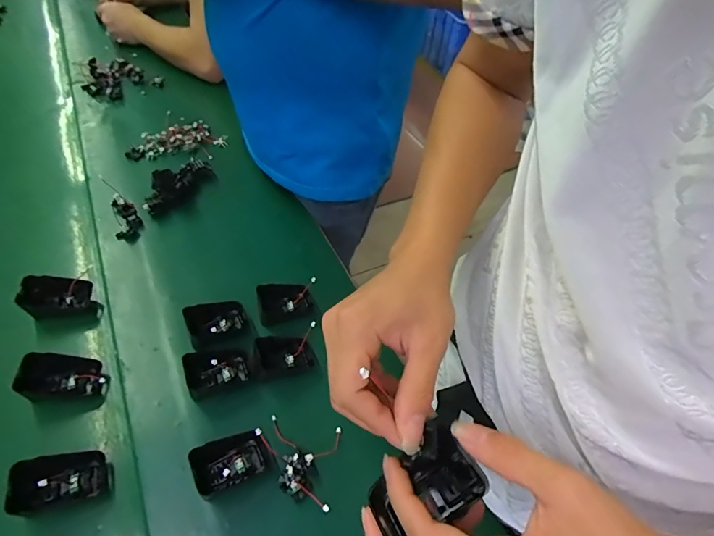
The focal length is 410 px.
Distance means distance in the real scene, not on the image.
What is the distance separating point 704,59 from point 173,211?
59.8cm

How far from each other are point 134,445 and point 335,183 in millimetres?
404

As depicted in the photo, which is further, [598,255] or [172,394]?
[172,394]

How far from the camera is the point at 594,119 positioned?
0.624 feet

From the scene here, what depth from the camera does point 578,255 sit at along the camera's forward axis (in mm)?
229

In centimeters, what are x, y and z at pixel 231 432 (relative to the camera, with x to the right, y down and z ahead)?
(-12.9, 16.9, 42.2)

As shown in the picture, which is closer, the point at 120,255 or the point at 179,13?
the point at 120,255

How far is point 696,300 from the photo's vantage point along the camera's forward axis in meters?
0.185

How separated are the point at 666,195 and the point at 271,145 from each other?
521 millimetres

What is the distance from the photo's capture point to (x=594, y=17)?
0.610 feet

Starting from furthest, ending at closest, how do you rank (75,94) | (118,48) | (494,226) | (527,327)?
(118,48), (75,94), (494,226), (527,327)

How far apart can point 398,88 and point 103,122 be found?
1.745 feet

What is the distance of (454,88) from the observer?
1.149ft

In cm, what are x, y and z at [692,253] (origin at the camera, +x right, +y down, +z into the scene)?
(14.6, -0.6, 17.9)

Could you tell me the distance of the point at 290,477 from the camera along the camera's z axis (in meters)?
0.389

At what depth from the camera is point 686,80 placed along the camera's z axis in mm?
163

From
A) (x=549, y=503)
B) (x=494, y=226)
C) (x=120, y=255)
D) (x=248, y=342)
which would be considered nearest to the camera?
(x=549, y=503)

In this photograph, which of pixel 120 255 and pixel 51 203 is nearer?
pixel 120 255

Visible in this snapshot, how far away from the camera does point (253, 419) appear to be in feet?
1.414

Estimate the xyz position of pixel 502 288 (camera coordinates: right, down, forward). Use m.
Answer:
(0.101, 0.014, 0.284)

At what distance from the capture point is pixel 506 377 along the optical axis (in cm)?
28.7

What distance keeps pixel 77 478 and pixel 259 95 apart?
1.548 ft

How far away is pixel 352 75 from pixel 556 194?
379mm
